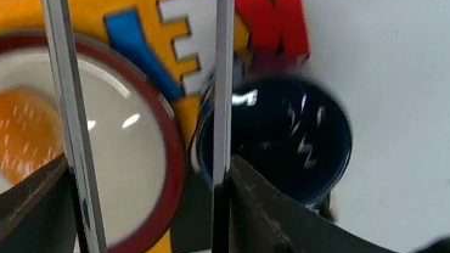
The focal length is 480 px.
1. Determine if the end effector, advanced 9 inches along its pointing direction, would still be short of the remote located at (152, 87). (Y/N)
Remote not found.
2. Right or left: which way to slide the gripper toward the plate located at (138, 174)?
left
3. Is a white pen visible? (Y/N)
N.
